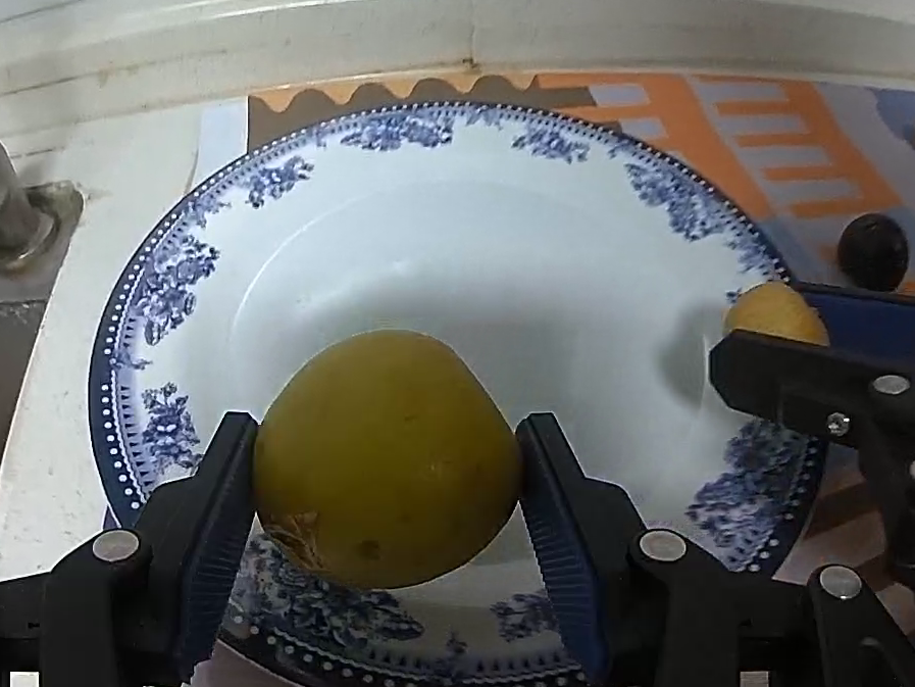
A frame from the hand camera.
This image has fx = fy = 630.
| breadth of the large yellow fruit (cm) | 4.4 |
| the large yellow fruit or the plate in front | large yellow fruit |
